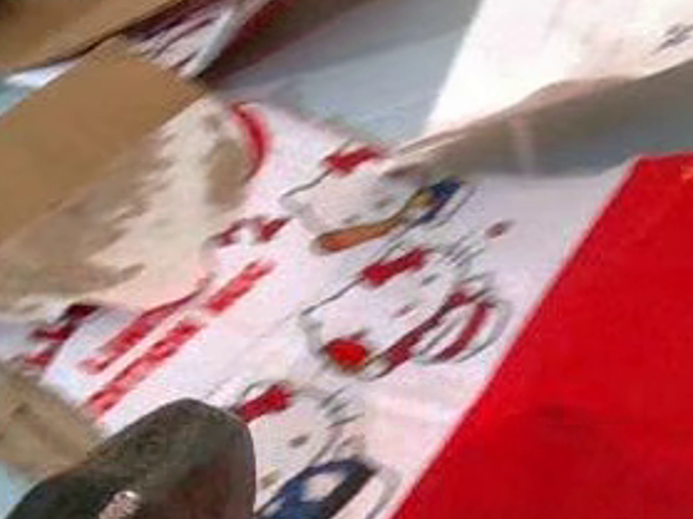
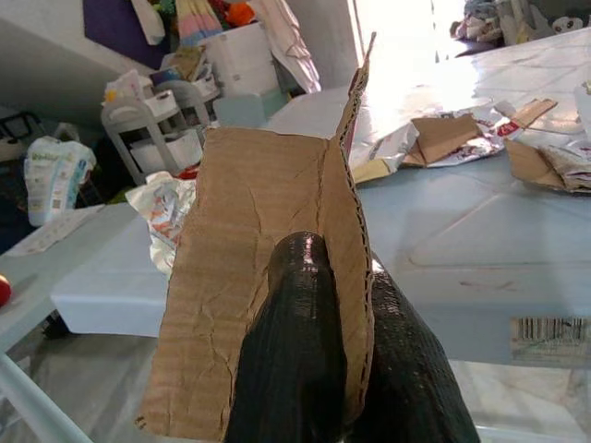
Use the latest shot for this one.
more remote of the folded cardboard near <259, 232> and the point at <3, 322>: the point at <3, 322>
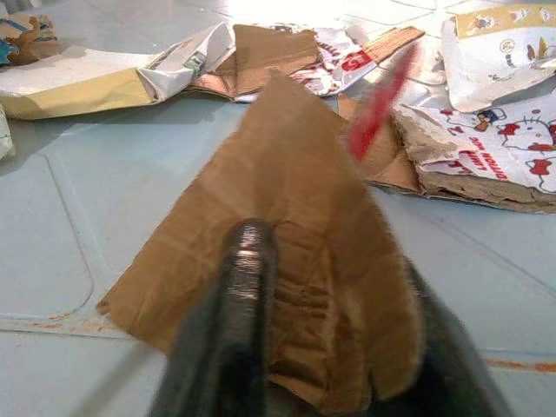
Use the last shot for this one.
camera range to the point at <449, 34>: 241 mm
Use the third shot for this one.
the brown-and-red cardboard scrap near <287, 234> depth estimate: 108 mm
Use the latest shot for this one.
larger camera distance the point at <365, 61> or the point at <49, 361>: the point at <365, 61>
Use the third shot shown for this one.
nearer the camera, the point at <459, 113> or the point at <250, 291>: the point at <250, 291>
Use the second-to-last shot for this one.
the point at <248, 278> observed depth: 126 mm
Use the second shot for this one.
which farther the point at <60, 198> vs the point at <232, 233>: the point at <60, 198>
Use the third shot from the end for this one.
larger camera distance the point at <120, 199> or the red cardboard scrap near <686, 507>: the point at <120, 199>
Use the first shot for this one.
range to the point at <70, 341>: 167 mm
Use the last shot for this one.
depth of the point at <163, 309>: 96 mm
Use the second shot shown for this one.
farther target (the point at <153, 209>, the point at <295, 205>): the point at <153, 209>
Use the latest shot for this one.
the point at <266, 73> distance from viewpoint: 232 mm
